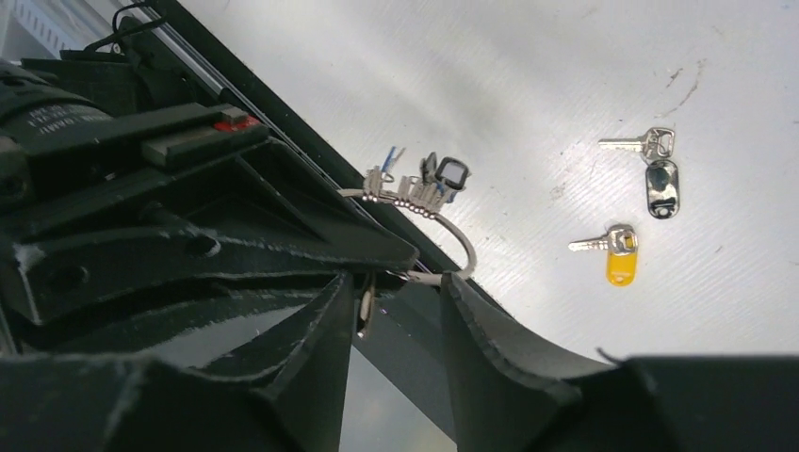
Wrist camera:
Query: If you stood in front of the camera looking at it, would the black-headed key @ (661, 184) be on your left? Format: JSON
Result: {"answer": "yes"}
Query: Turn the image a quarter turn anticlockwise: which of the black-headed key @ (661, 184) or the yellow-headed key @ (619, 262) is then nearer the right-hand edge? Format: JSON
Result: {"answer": "the yellow-headed key"}
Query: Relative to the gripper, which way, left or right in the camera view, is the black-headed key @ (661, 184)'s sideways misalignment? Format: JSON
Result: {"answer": "right"}
